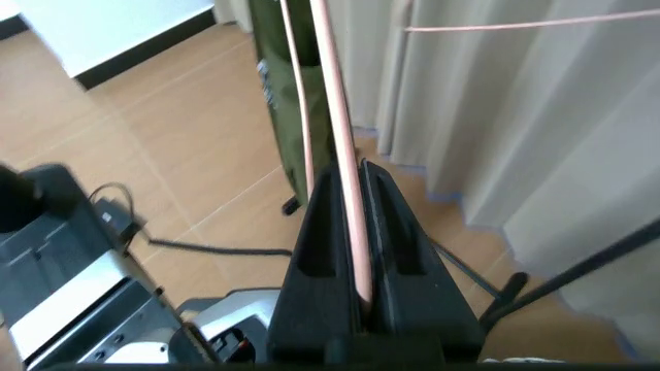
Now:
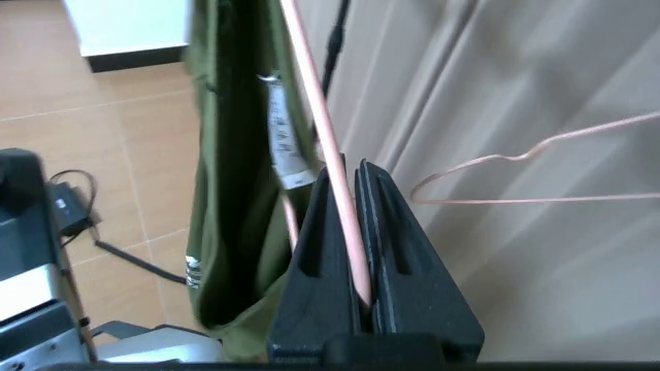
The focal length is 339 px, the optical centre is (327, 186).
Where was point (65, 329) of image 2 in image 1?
[145, 300]
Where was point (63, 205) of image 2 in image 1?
[109, 218]
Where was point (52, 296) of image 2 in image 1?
[122, 275]
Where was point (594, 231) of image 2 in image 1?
[631, 67]
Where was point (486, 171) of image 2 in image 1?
[497, 46]
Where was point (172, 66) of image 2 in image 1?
[158, 57]
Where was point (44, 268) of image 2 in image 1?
[107, 254]
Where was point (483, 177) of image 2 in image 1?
[495, 54]
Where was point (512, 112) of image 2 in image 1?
out of view
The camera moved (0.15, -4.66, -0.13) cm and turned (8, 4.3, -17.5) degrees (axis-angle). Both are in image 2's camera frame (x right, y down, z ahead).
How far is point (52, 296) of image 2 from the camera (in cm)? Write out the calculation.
In image 1: (122, 275)
Lens distortion: small
Without the rotation = (122, 275) rotated by (-8, -4.3, 17.5) degrees = (51, 256)
Shift in y = 256 - 296 = -40 px
Pixels from centre = 256 - 186 = 70 px
Depth = (focal length * move down - pixels from centre * move ahead) / shift = (339 * (-4.66) - 70 * (-0.13)) / (-40) = (-1579.74 - (-9.1)) / (-40) = -1570.64 / (-40) = 39.3 cm
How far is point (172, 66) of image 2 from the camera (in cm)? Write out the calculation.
In image 1: (158, 57)
Lens distortion: small
Without the rotation = (158, 57) rotated by (-8, -4.3, 17.5) degrees = (175, 58)
Shift in y = 58 - 66 = -8 px, too small to triangulate
Depth ≈ 180.7 cm
